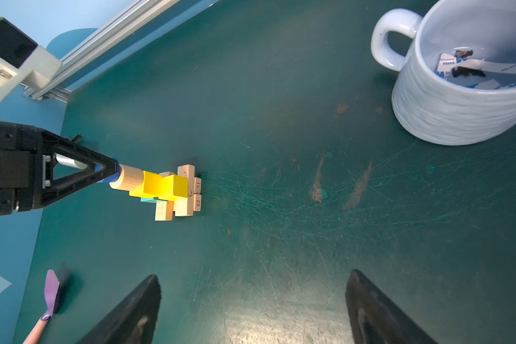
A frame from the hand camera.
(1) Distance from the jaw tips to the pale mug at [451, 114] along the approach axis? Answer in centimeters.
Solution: 10.0 cm from the fingertips.
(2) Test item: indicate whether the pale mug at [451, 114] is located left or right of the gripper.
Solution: Easy: right.
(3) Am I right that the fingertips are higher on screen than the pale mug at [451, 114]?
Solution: No.
